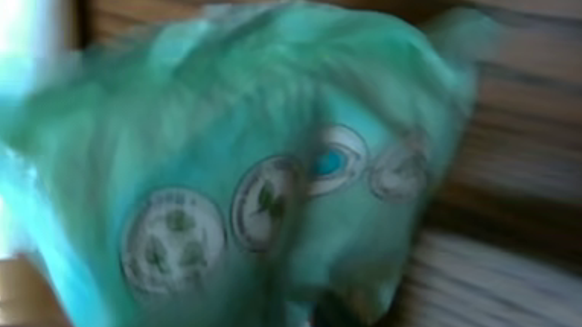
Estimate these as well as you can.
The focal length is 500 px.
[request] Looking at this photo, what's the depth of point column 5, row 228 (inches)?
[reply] 5.7 in
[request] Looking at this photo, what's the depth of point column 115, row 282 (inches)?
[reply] 2.6 in
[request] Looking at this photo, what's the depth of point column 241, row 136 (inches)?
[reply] 2.9 in
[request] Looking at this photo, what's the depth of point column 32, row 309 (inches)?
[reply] 6.3 in
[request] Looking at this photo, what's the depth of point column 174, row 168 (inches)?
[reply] 2.7 in
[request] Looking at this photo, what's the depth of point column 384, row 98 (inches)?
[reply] 3.4 in
